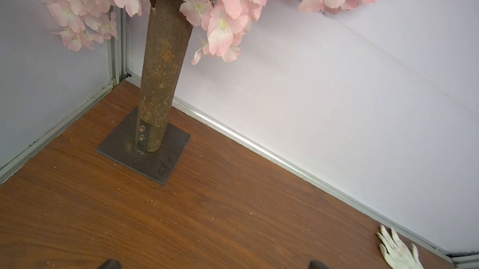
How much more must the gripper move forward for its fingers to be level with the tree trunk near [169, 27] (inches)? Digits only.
7.4

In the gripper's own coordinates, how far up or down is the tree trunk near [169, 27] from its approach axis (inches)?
4.5 up

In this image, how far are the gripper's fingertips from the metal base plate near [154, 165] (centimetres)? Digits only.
31.0

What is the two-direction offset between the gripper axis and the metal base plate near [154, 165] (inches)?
4.7 to the left, 3.9 down

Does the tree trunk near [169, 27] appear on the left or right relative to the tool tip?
left

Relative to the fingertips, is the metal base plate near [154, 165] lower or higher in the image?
higher

